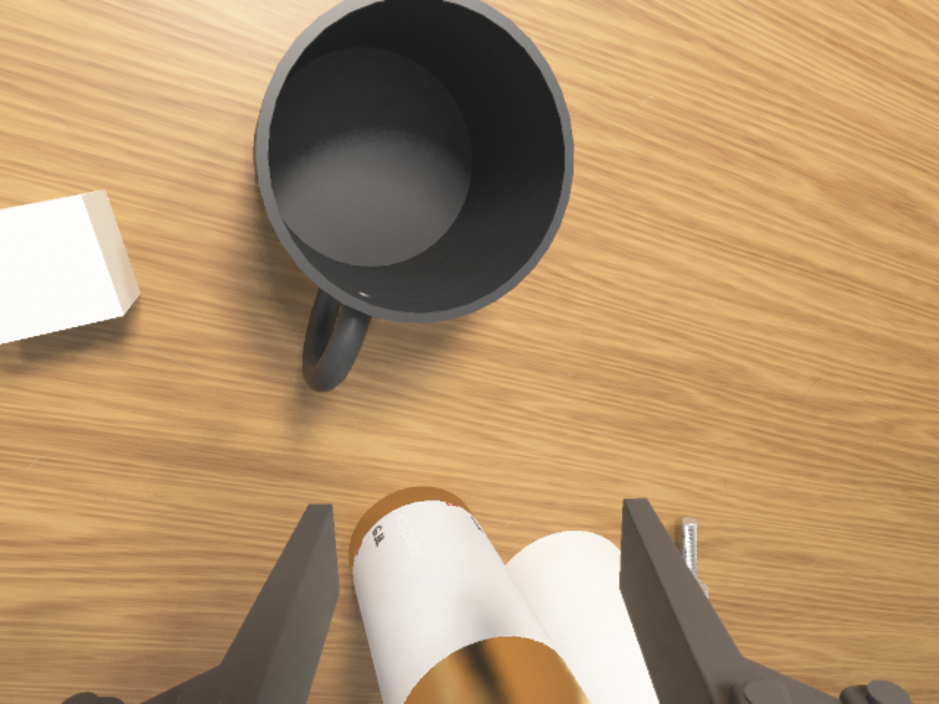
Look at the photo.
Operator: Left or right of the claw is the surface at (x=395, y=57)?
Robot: left
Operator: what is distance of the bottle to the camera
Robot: ~23.5 centimeters
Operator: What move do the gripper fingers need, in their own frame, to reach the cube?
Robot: left: 13.1 centimeters, up: 4.4 centimeters and forward: 9.1 centimeters
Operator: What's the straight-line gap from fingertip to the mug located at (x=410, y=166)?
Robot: ~18.0 centimeters
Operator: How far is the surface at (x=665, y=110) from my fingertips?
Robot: ~23.9 centimeters
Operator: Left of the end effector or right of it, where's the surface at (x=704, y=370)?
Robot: right
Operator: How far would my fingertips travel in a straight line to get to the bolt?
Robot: ~26.0 centimeters
